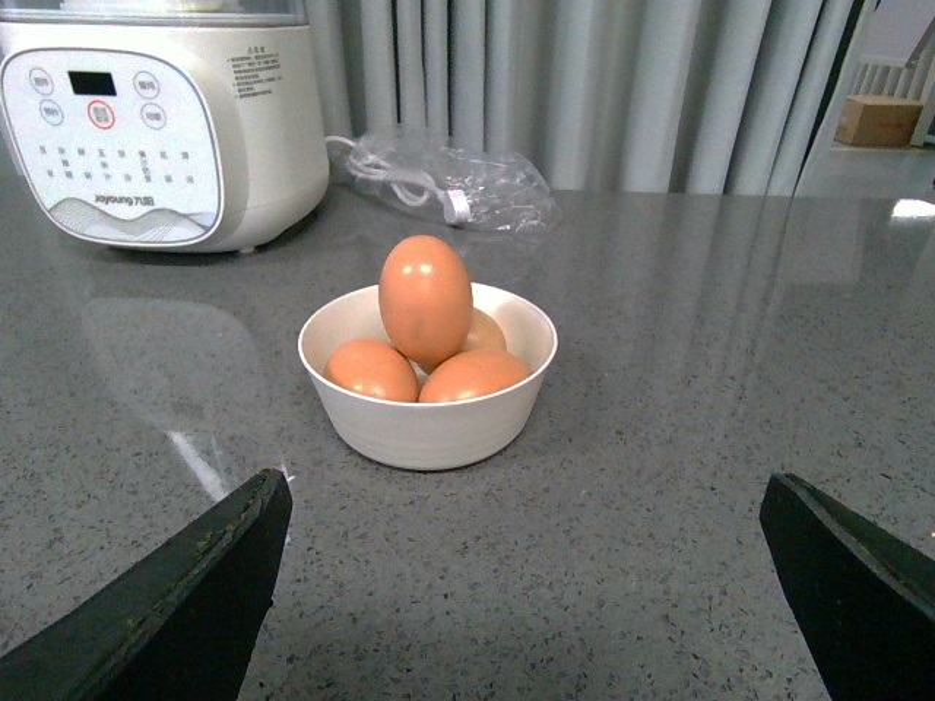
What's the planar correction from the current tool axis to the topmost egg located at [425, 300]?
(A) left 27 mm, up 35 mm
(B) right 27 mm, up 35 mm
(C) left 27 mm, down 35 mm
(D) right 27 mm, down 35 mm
(C) left 27 mm, down 35 mm
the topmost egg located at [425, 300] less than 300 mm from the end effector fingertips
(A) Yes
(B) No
(A) Yes
